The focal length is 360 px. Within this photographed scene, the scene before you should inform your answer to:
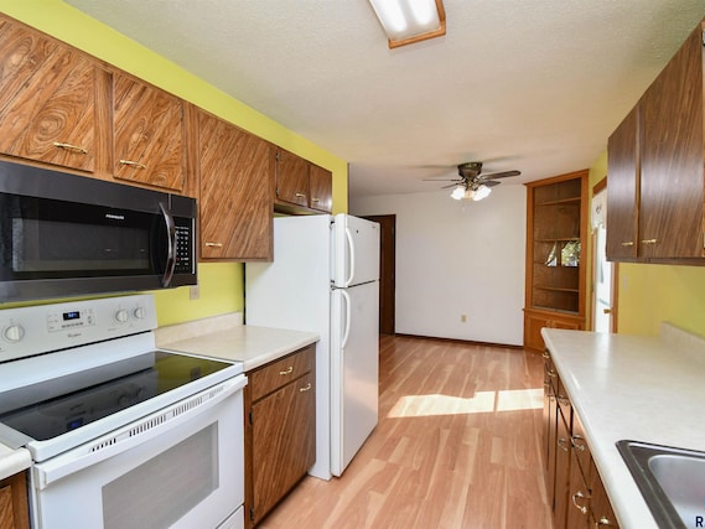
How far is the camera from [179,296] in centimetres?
191

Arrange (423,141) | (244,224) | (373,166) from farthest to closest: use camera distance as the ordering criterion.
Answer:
(373,166) > (423,141) > (244,224)

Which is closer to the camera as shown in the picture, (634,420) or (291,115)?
(634,420)

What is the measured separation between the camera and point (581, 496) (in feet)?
3.74

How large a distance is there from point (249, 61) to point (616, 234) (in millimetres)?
1999

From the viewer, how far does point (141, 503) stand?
114 centimetres

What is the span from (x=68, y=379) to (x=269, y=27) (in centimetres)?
161

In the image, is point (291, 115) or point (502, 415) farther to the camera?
point (502, 415)

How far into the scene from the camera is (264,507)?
68.9 inches

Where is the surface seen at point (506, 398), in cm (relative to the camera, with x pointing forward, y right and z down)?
(343, 143, 125)

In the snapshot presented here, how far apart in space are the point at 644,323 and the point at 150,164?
3.10 metres

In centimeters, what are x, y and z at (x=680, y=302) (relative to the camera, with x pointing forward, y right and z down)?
(199, 173, 20)

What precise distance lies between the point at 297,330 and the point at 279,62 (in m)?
1.47

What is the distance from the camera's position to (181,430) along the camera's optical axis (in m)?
1.25

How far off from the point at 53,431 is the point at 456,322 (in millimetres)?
5084

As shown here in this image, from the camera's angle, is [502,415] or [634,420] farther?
[502,415]

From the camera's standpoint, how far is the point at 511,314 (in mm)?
5097

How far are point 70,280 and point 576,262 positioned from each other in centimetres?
503

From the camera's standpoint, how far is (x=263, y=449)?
174 cm

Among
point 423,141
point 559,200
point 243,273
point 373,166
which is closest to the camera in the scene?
point 243,273

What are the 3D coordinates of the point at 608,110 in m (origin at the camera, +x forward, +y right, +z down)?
(2.43, 1.67, -1.00)

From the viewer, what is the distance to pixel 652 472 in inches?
34.0

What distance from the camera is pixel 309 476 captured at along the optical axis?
2204 millimetres
